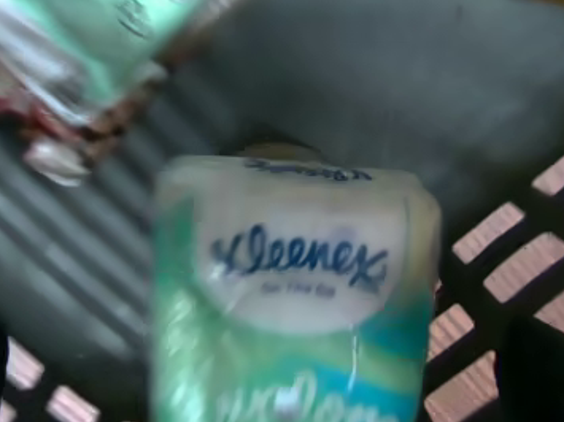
1. Gripper-frame vertical error to the Kleenex pack at x=291, y=295? Tell me briefly.
A correction of 0.011m up.
